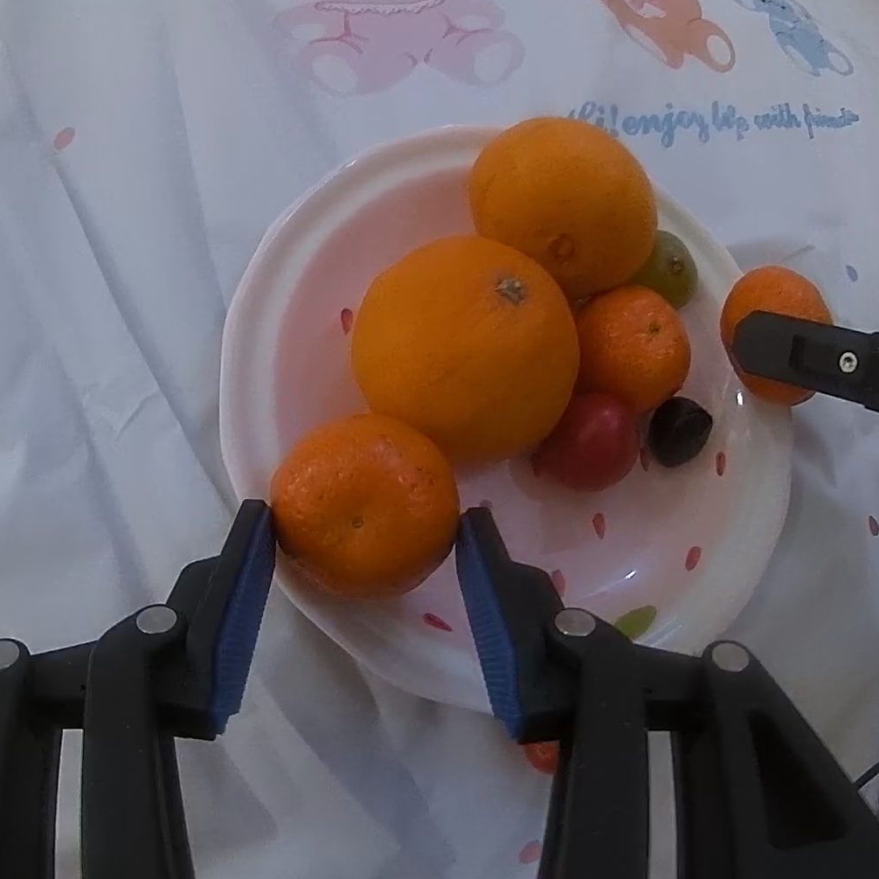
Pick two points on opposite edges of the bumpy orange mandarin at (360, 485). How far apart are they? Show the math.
Actual span ≈ 4.2 cm
Endpoints: (342, 418), (391, 597)
Apparent span = √((391 - 342)² + (597 - 418)²) = 186 px
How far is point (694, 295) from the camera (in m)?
0.178
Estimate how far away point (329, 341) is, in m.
0.166
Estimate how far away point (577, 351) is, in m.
0.140
